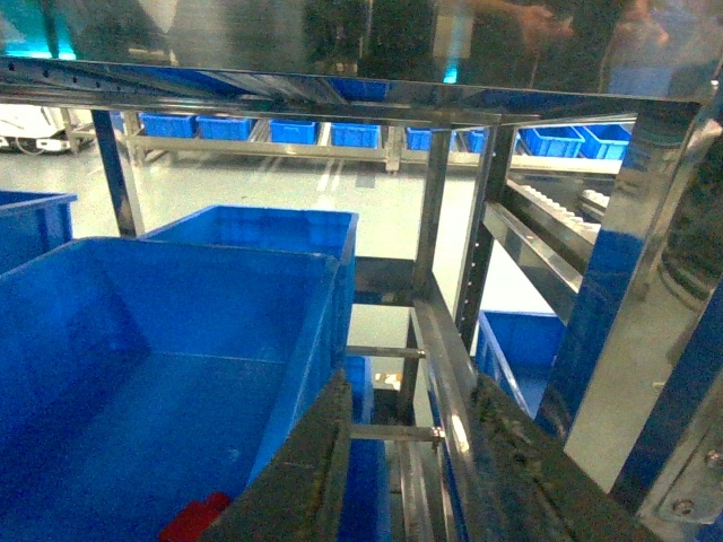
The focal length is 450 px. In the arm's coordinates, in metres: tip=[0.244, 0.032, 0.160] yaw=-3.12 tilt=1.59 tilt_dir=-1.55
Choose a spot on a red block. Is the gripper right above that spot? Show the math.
Red block: pixel (193, 521)
Where the gripper would land: below the picture
Gap right in the picture ≈ -0.143 m
Gap up in the picture ≈ 0.146 m
Picture right, in the arm's axes = (cos(yaw), sin(yaw)) = (cos(-3.12), sin(-3.12)) = (-1.000, -0.022)
Picture up, in the arm's axes = (-sin(yaw), cos(yaw)) = (0.022, -1.000)
Move = gap right · picture right + gap up · picture up = -0.143 · (-1.000, -0.022) + 0.146 · (0.022, -1.000) = (0.146, -0.143) m
Goal = tip + move = (0.244, 0.032) + (0.146, -0.143) = (0.390, -0.111) m
Distance to move = √(0.146² + (-0.143)²) = 0.204 m
Lined up (within 0.02 m)? 0.204 ≥ 0.02, so no
